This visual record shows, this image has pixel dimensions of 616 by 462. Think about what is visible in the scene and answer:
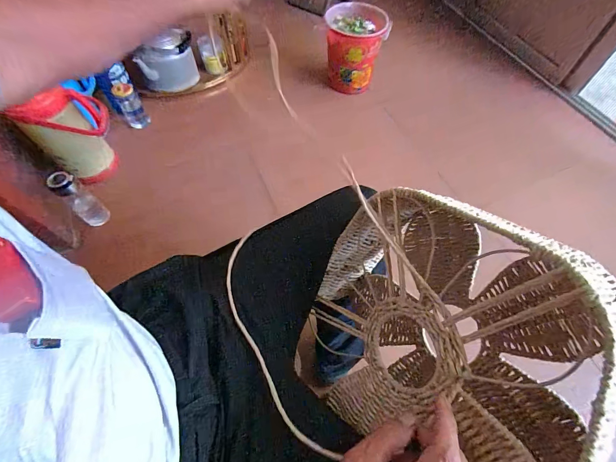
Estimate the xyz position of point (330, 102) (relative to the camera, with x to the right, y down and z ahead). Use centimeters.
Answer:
(10.6, -57.5, 135.4)

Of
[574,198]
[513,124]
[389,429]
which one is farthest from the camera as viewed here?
[513,124]

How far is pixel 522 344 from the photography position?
1.117 ft

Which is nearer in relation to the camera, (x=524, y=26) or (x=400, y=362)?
(x=400, y=362)

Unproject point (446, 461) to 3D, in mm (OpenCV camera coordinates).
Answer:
(108, 177, 236)

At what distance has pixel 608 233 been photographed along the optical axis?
1.111 meters

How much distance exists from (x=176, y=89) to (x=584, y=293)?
1336 millimetres

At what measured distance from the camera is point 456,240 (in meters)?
0.409

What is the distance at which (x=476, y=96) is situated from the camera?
4.970ft

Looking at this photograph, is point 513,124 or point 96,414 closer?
point 96,414

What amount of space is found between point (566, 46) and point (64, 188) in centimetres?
190.4

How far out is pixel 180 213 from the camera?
1156mm

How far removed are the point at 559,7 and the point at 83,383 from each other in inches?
72.76

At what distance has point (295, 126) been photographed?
4.615 ft

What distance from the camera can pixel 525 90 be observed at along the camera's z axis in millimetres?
1389

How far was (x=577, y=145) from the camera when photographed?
4.071ft

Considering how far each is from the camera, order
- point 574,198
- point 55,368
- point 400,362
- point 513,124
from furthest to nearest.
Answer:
point 513,124, point 574,198, point 400,362, point 55,368

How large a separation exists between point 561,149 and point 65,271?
1723 mm

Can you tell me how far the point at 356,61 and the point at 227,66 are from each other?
0.556m

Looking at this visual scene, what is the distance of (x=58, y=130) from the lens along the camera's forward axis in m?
0.868

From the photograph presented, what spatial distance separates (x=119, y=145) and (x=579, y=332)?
136.9 cm

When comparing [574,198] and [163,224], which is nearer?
[163,224]

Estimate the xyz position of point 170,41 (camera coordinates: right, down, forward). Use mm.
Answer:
(-471, -660, 1083)
